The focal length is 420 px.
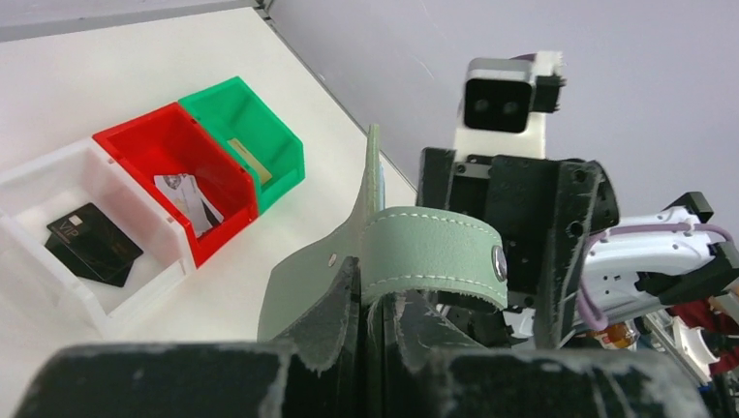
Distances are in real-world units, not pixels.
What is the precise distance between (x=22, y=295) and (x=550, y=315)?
0.483m

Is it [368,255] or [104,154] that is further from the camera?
[104,154]

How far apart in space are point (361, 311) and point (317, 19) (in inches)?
36.34

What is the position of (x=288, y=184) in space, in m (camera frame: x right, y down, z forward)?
(-0.125, -0.038, 0.651)

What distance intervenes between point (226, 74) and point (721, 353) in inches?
64.05

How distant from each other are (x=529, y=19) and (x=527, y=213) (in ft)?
1.968

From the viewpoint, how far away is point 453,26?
782mm

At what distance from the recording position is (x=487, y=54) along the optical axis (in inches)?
30.58

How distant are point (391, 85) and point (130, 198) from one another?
0.586m

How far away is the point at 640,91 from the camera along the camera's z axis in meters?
0.692

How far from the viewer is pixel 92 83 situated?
0.574 meters

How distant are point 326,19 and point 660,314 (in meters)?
1.392

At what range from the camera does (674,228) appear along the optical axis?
16.46 inches

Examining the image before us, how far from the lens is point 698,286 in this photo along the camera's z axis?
17.33 inches

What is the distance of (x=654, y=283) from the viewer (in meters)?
0.479

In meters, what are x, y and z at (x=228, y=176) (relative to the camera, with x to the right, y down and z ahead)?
(-0.189, -0.043, 0.566)

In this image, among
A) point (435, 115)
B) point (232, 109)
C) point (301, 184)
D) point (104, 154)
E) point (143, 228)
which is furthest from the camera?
point (435, 115)

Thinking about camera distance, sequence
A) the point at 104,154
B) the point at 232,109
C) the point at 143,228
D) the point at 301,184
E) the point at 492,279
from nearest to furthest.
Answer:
the point at 492,279 → the point at 104,154 → the point at 143,228 → the point at 232,109 → the point at 301,184

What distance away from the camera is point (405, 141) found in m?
0.944

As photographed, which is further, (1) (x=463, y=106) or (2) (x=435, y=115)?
(2) (x=435, y=115)

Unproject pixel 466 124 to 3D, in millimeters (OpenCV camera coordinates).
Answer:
(64, -56, 276)

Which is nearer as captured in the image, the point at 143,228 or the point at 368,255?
the point at 368,255

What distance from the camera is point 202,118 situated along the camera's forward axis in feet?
2.026
